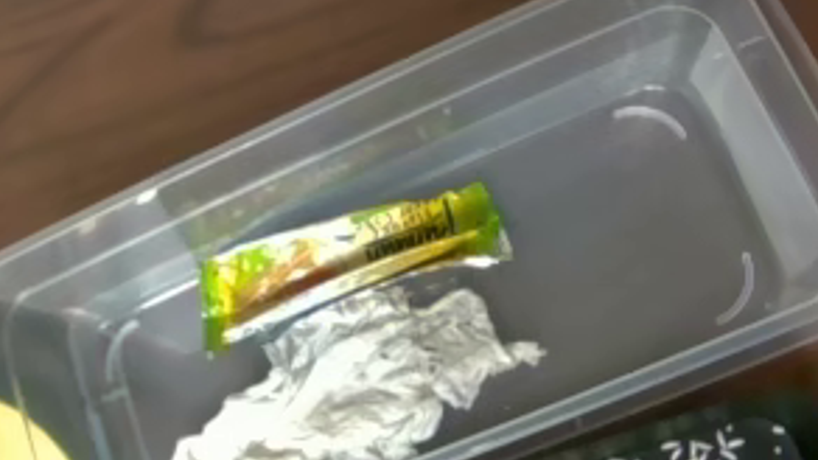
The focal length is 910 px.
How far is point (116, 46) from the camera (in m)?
0.475
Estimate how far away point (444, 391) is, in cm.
37.2
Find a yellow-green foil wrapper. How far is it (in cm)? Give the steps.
Pixel: (292, 270)
Opposite edges: (202, 306), (496, 212)
Size in pixels = √((496 − 202)² + (306 − 212)²) = 309 px
Physical size ≈ 13.3 cm
Depth = focal length × physical size / size in pixels = 910 × 13.3 / 309 = 39.2 cm
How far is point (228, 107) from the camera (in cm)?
45.0
